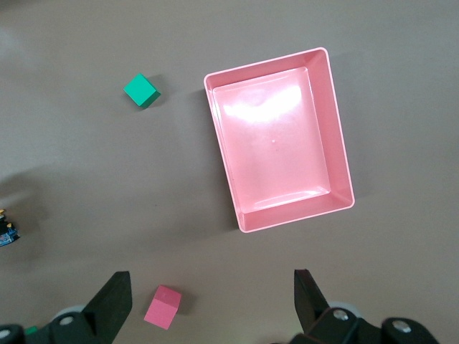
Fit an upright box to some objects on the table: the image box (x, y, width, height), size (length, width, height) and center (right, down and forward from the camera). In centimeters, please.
- green object: [124, 73, 37, 35], [5.3, 5.0, 4.4], [-18.4, -17.0, 59.6] cm
- pink plastic bin: [204, 48, 150, 184], [32.8, 24.7, 8.0], [10.4, -6.3, 59.8] cm

